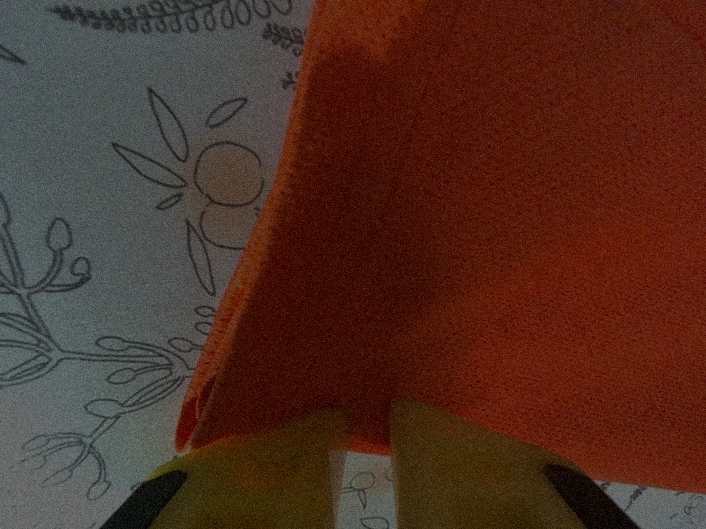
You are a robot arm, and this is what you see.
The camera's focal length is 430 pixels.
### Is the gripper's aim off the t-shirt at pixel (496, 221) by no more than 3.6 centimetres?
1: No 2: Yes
1

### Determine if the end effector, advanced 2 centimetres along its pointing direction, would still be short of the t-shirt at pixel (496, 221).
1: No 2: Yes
1

